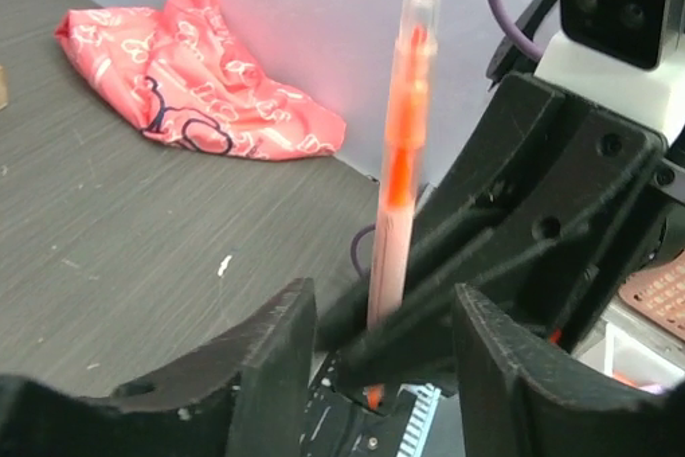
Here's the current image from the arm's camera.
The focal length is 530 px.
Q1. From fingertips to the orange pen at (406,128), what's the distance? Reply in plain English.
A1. The distance separating the orange pen at (406,128) from the fingertips is 4.8 centimetres.

